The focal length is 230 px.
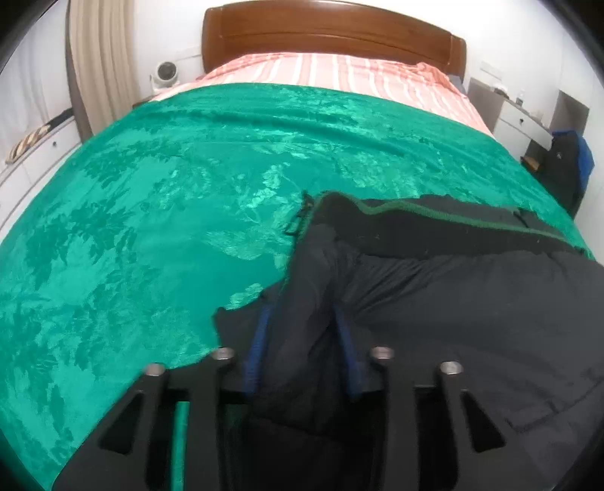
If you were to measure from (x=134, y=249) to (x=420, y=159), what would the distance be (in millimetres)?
438

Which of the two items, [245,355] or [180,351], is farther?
[180,351]

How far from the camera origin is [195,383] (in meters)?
0.060

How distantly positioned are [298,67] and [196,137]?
95.8cm

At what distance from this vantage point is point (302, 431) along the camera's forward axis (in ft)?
0.277

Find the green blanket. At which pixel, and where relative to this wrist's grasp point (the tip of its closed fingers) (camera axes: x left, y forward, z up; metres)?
[151, 208], offset (0.167, 0.090, 0.080)

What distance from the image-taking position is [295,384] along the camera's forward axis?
90mm

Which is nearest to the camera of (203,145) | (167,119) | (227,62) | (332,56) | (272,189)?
(272,189)

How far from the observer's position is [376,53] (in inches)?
41.75

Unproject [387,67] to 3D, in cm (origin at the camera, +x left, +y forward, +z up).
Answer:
(-52.5, 102.8, 109.2)

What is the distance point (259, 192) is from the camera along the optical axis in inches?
9.87

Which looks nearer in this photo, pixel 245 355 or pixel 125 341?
pixel 245 355

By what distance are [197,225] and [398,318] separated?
0.621ft

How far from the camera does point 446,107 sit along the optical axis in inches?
35.49

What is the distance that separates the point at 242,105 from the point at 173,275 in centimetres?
45.2

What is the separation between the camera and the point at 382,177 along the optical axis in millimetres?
296

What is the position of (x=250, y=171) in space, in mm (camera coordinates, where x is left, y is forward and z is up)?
(63, 277, 96)

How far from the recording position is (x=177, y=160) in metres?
0.288
